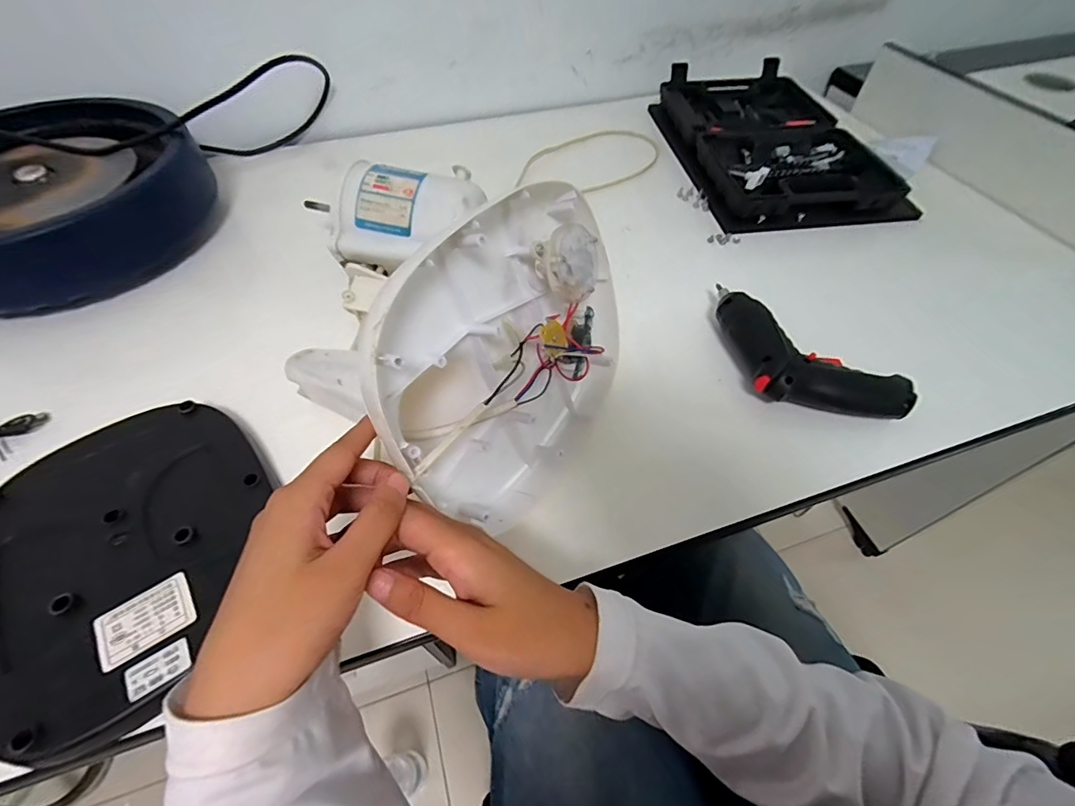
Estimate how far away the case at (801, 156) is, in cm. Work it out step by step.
Edge pixels: (649, 107), (921, 214)
Real size ≈ 40.4 cm
Apparent size = √((921 − 649)² + (214 − 107)²) = 292 px
Focal length ≈ 470 px
Depth = focal length × real size ÷ apparent size = 470 × 40.4 ÷ 292 = 65.0 cm
